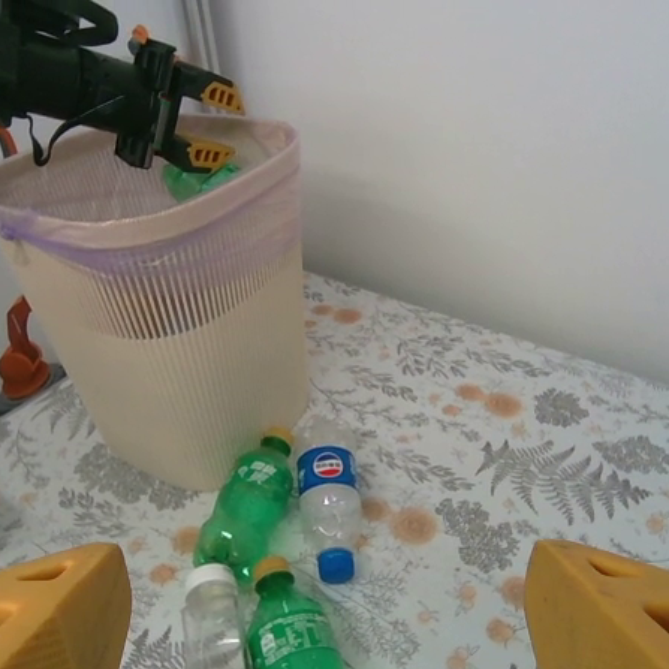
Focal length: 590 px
the bottle @ 297,662 left/right of gripper	left
the blue cap @ 337,561 distance (gripper tips)	412 millimeters
the bottle @ 297,662 depth	390 millimeters
